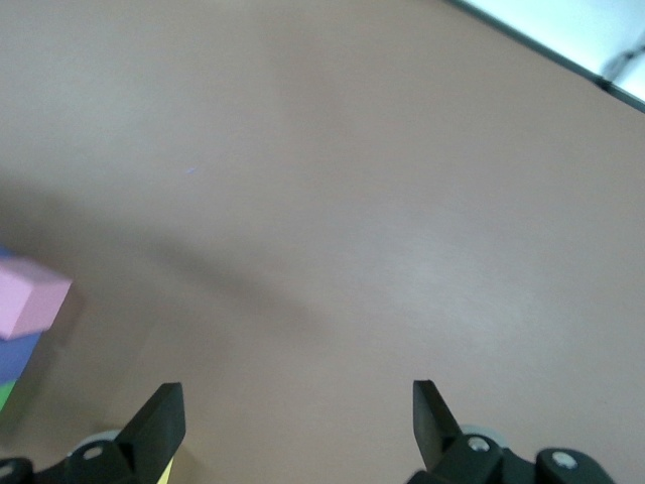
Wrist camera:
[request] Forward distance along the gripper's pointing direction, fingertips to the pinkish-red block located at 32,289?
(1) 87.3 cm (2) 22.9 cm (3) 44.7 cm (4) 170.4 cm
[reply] (2)
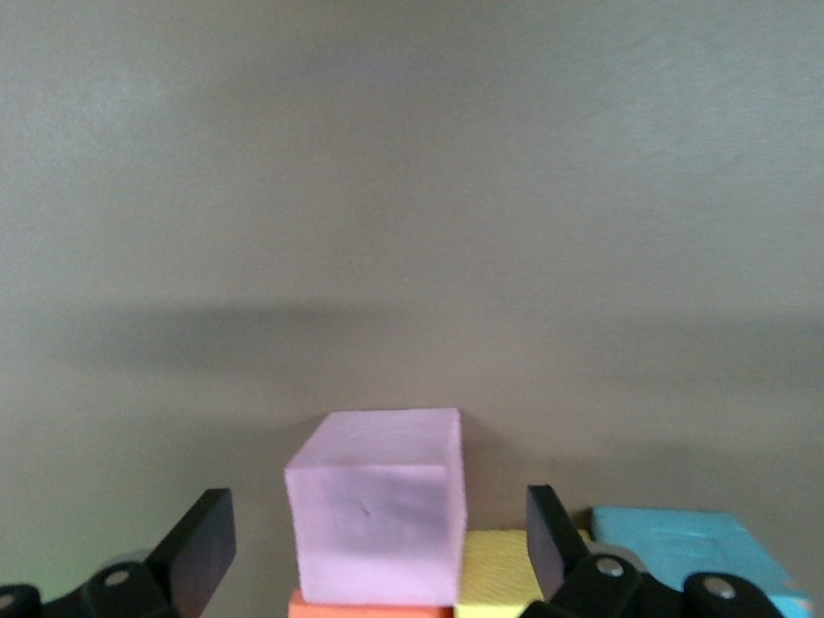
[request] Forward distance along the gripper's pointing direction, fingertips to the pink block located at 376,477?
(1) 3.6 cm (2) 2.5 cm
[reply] (2)
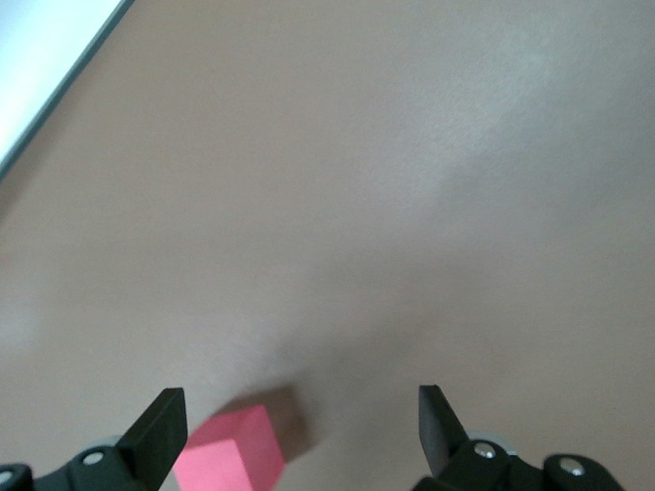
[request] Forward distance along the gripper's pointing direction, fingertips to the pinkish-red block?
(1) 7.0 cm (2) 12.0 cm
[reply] (2)
